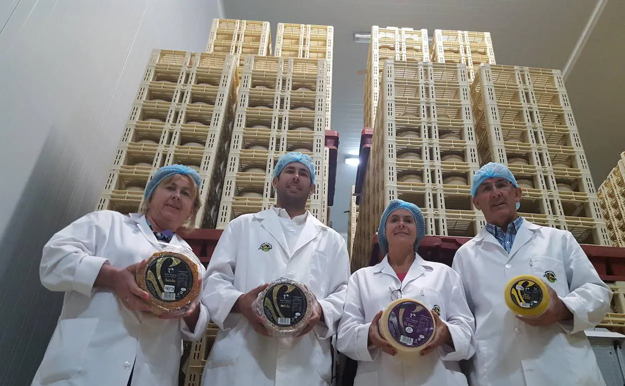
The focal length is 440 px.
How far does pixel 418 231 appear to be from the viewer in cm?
354

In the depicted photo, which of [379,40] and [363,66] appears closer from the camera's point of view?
[379,40]

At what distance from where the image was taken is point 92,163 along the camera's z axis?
16.6 ft

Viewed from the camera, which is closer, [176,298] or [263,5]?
[176,298]

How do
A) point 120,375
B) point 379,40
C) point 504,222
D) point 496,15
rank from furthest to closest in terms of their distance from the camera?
point 496,15 → point 379,40 → point 504,222 → point 120,375

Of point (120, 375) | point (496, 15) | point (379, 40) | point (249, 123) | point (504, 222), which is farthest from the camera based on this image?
point (496, 15)

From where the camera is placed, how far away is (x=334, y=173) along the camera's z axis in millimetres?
5816

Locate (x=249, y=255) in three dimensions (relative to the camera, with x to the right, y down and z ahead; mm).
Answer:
(-450, 443, 3152)

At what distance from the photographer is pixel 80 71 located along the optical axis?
475cm

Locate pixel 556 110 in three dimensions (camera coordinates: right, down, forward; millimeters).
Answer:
(2771, -937, 5051)

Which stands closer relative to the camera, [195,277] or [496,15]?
[195,277]

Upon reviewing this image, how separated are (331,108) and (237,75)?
7.32m

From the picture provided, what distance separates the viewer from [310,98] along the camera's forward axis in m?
5.09

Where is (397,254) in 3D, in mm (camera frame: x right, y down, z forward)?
(653, 476, 3416)

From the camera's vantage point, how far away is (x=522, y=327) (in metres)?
2.87

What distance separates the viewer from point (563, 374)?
8.82 ft

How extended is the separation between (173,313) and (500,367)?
6.79 feet

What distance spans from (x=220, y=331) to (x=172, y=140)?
2.32 metres

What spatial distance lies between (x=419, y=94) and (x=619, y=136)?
397 inches

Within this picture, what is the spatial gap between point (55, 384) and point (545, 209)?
13.5ft

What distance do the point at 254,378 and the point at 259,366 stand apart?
8cm

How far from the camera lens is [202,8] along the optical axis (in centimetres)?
915

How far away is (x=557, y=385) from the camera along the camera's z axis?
2.65 m
